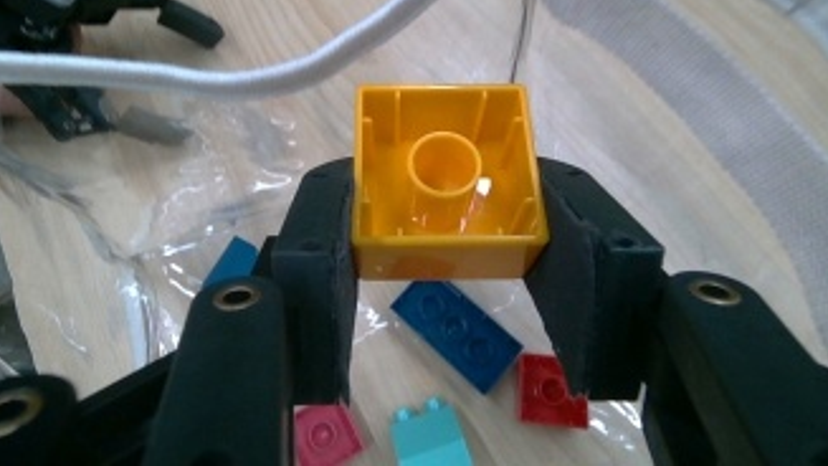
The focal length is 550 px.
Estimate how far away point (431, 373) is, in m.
0.286
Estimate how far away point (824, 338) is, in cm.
15.0
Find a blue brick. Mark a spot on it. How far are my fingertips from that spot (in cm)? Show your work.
Where the fingertips would meet: at (437, 194), depth ≈ 11.2 cm
Blue brick: at (436, 310), depth ≈ 28.3 cm
Ahead = object depth - fingertip depth = 28.3 - 11.2 = 17.1 cm
Right of the fingertips ≈ 1.3 cm
Down from the fingertips ≈ 7.0 cm
Straight-line distance = √(ahead² + right² + down²) = √(17.1² + 1.3² + 7.0²) = 18.5 cm
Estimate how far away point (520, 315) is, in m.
0.297
